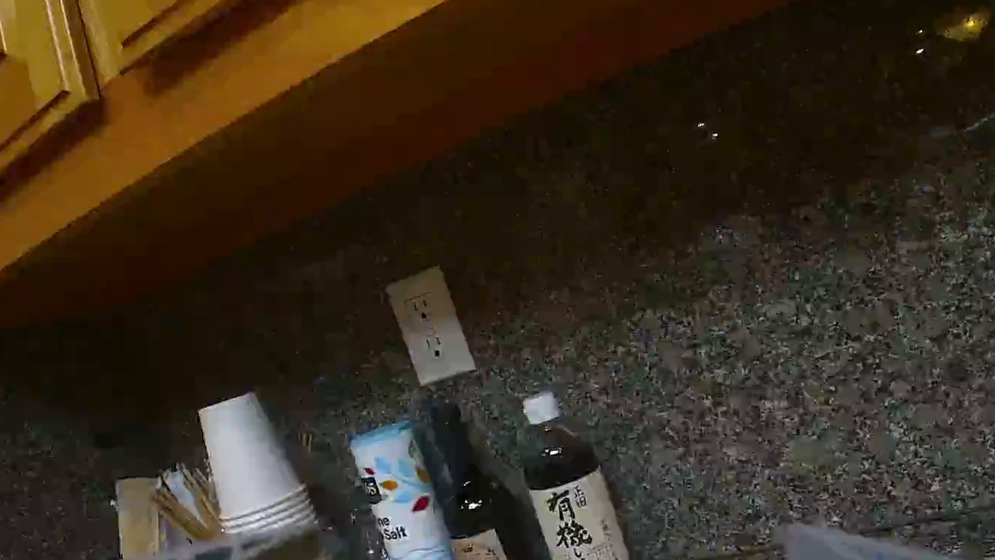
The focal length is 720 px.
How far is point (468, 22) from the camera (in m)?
0.419
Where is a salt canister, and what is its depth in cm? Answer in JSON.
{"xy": [389, 463], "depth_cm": 70.2}
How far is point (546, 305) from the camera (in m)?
0.690
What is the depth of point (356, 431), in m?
0.794
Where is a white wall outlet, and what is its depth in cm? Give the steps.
Pixel: (422, 305)
Endpoints: (412, 275), (448, 376)
Apparent span = √((448 - 412)² + (376 - 275)²) = 107 px
Physical span ≈ 11.0 cm
Depth = focal length · physical span / apparent span = 720 · 11.0 / 107 = 74.0 cm
